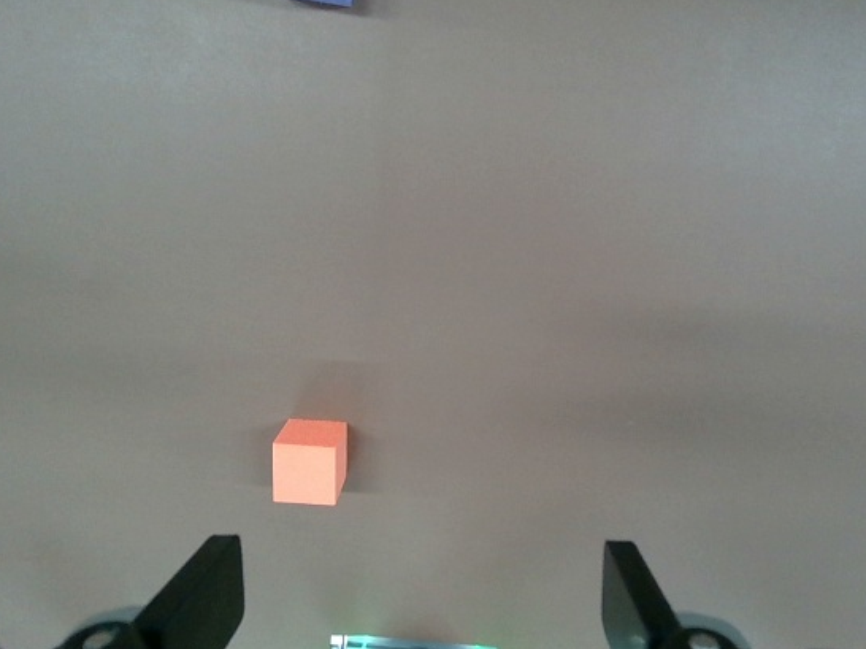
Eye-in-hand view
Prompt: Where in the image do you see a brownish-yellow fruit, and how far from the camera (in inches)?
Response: I don't see a brownish-yellow fruit.

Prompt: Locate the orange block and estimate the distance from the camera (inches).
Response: (310, 460), 23.0 inches

